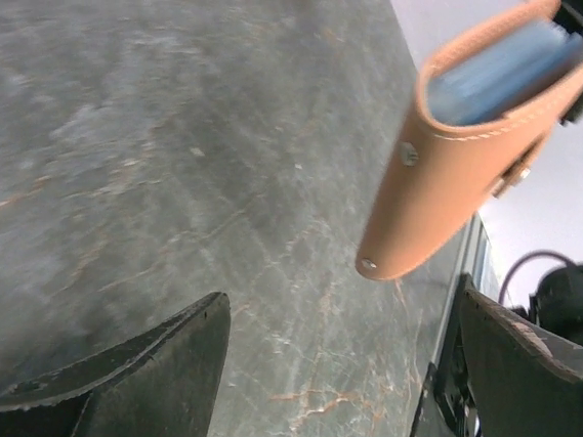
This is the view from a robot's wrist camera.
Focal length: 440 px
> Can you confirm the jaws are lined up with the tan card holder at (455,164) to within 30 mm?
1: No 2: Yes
1
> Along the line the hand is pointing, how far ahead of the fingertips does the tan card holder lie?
9 mm.
